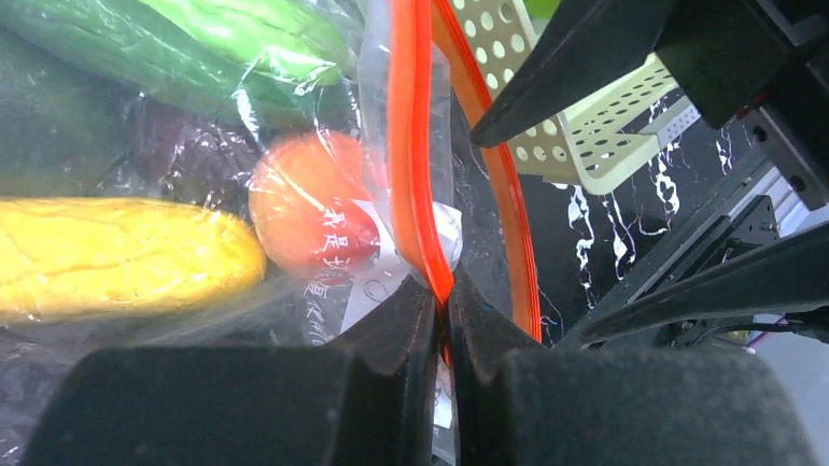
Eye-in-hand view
### How far forward, along the gripper's axis, is the long green plastic cucumber at (264, 30) from the tips of the jaws?
a: 42 mm b: 81 mm
b: 81 mm

### Tell me the along-axis distance from the gripper's tips to the red-orange tomato.
a: 30 mm b: 18 mm c: 11 mm d: 6 mm
a: 30 mm

### Is the robot's tool lined up with the long green plastic cucumber at (264, 30), allowing 50 mm of error?
a: No b: Yes
a: No

